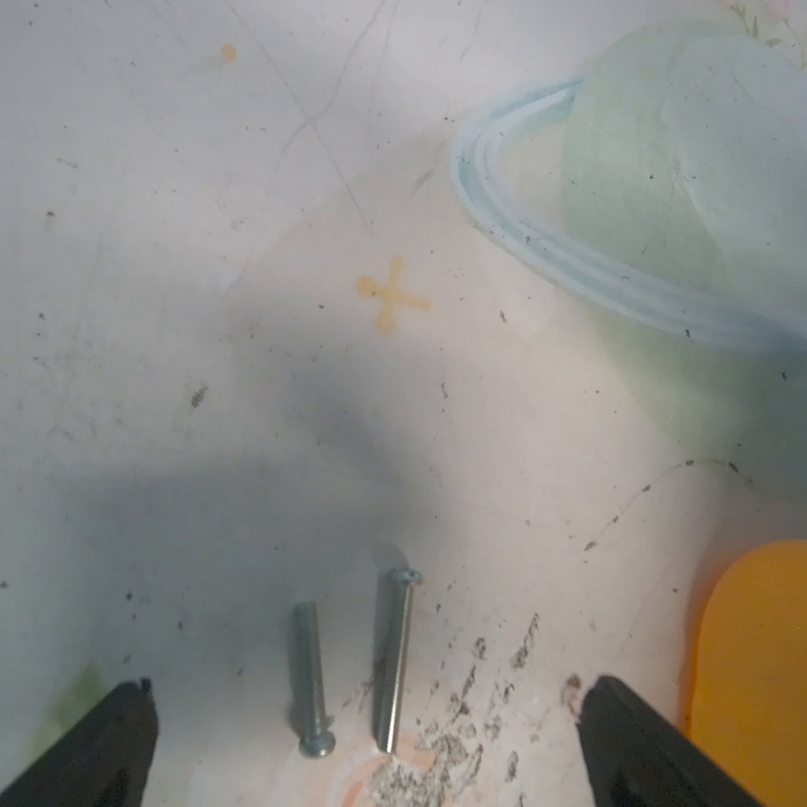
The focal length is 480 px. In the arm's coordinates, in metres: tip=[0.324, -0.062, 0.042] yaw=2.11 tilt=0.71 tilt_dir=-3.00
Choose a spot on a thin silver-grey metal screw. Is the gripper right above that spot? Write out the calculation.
Thin silver-grey metal screw: at (402, 578)
Going straight down, the gripper lands at: (326, 641)
Error right in the image ≈ 0.021 m
Error up in the image ≈ 0.014 m
Image right, in the arm's axes = (cos(yaw), sin(yaw)) = (cos(2.11), sin(2.11)) = (-0.513, 0.858)
Image up, in the arm's axes = (-sin(yaw), cos(yaw)) = (-0.858, -0.513)
Move = error right × image right + error up × image up = 0.021 × (-0.513, 0.858) + 0.014 × (-0.858, -0.513) = (-0.023, 0.011) m
Goal = tip + move = (0.324, -0.062) + (-0.023, 0.011) = (0.301, -0.051) m
Length of the move = √((-0.023)² + 0.011²) = 0.025 m
Lined up (within 0.02 m)? 0.025 ≥ 0.02, so no
